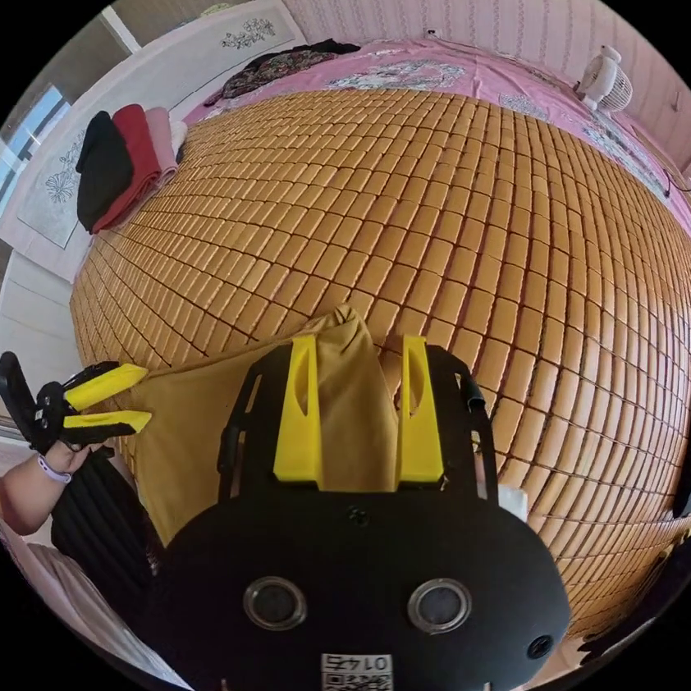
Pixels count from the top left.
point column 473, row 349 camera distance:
14.2 centimetres.
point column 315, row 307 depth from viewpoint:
17.9 centimetres.
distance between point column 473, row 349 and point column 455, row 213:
12.4 centimetres.
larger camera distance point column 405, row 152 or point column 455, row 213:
Point column 405, row 152.
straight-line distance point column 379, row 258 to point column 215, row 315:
15.8 centimetres.
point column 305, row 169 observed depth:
22.7 centimetres.
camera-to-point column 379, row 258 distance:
17.7 centimetres.
